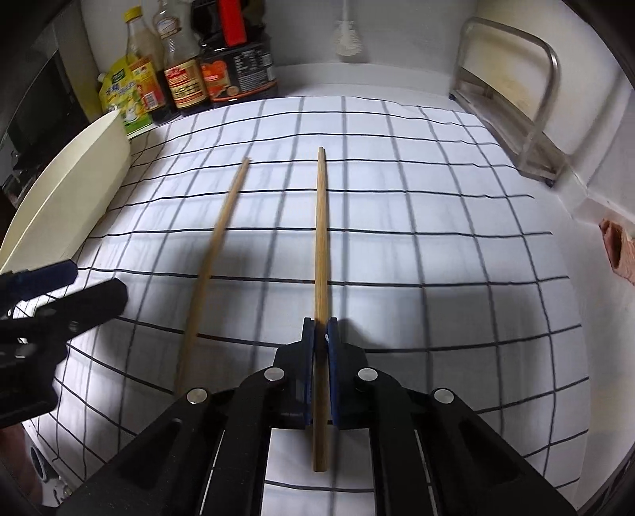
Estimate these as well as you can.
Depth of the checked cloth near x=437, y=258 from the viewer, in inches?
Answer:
~5.7 inches.
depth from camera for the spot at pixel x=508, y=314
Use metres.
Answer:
~0.119 metres.
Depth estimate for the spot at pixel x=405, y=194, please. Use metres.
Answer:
~0.172 metres.
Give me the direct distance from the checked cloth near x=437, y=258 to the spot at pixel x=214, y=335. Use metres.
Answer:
~0.145 metres.
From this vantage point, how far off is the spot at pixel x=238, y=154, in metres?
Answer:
~0.213 metres.
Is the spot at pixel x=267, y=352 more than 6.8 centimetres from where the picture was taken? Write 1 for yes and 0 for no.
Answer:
1
